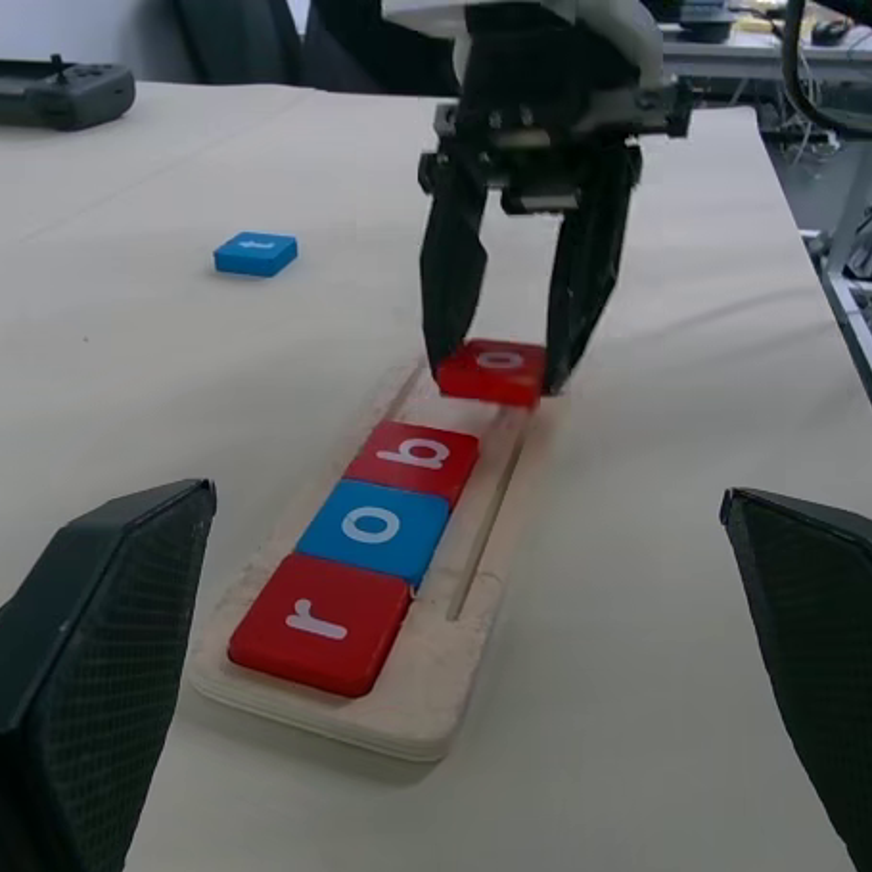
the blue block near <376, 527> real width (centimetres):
3.3
